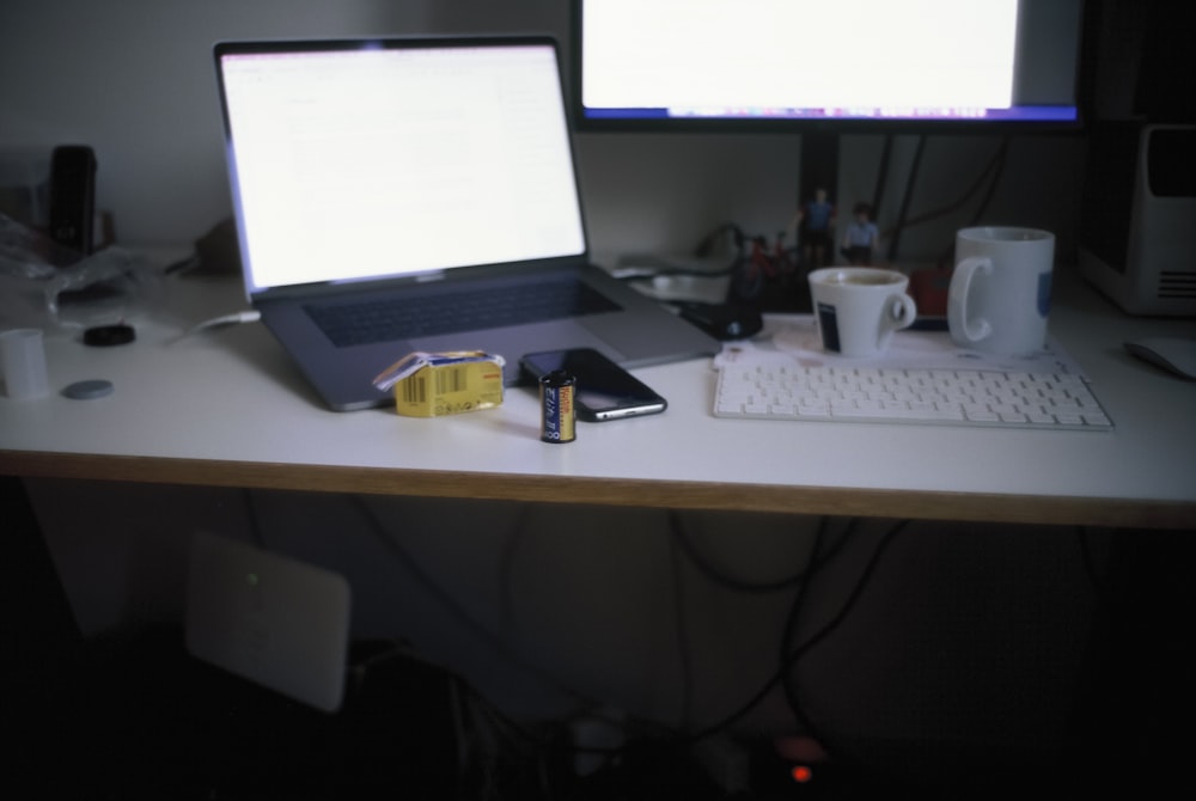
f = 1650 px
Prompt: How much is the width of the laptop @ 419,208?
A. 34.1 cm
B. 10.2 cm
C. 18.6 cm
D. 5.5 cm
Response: A

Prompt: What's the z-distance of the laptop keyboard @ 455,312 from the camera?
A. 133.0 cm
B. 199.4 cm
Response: A

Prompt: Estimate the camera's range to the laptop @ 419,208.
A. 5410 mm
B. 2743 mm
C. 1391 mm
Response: C

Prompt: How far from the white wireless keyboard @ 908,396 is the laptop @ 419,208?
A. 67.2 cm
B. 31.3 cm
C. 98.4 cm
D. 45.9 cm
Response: D

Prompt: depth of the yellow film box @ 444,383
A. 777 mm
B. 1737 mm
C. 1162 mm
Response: C

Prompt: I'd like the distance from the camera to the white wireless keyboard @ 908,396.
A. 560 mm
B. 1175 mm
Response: B

